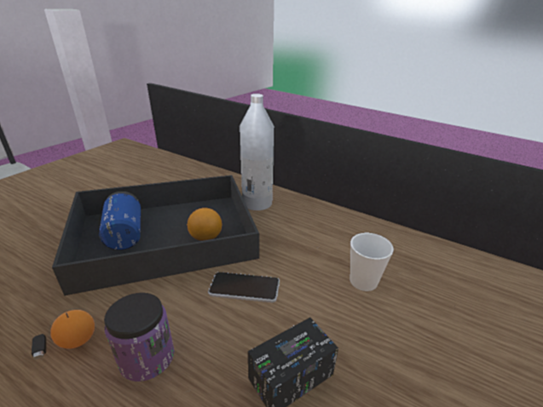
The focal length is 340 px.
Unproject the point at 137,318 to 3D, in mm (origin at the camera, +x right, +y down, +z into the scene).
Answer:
(-195, 170, 512)

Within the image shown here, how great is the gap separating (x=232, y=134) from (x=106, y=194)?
0.552m

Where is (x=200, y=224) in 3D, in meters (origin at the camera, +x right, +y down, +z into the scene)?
(-0.163, 0.049, 0.811)

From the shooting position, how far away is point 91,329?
1.972 feet

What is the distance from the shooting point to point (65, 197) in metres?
1.030

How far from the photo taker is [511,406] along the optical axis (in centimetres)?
50.8

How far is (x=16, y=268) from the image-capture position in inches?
30.47

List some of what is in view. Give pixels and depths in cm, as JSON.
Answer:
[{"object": "box", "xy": [291, 364], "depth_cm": 49.4}, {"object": "phone", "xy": [245, 287], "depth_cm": 71.8}, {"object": "cup", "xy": [368, 266], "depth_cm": 67.5}, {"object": "plug", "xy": [38, 346], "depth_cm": 59.6}]

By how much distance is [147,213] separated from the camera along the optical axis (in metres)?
0.964

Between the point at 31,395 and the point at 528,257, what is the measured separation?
118.4 cm

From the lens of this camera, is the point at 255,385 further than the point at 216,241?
No

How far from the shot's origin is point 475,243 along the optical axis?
3.303 feet

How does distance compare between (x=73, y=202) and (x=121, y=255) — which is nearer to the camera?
(x=121, y=255)

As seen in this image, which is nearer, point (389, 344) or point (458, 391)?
point (458, 391)

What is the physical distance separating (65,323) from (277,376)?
0.363m

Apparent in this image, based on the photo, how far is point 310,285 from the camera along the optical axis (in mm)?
735

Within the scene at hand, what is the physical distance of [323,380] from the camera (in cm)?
54.4

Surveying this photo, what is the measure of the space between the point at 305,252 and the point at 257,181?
24.4cm
